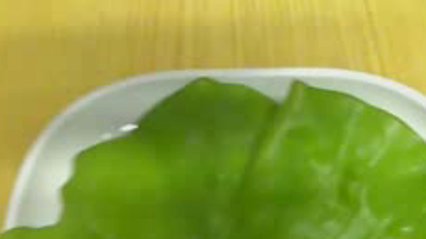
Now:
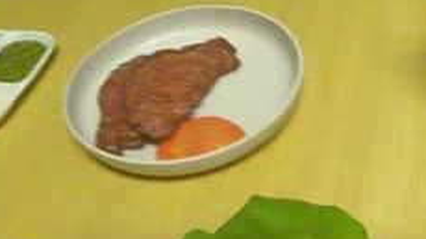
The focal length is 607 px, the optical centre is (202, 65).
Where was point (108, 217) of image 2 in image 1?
out of view
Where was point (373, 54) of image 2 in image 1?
out of view
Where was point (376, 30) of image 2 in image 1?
out of view
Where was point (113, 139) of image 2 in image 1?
out of view
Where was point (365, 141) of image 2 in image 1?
out of view
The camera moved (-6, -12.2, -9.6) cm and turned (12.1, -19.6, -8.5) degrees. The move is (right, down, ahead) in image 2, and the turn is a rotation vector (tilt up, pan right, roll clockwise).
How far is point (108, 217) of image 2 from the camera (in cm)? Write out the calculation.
In image 1: out of view, so can't triangulate
Depth by eye ~ 41.5 cm
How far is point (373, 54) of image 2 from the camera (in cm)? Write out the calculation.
In image 1: out of view, so can't triangulate
Depth by eye ~ 49.7 cm
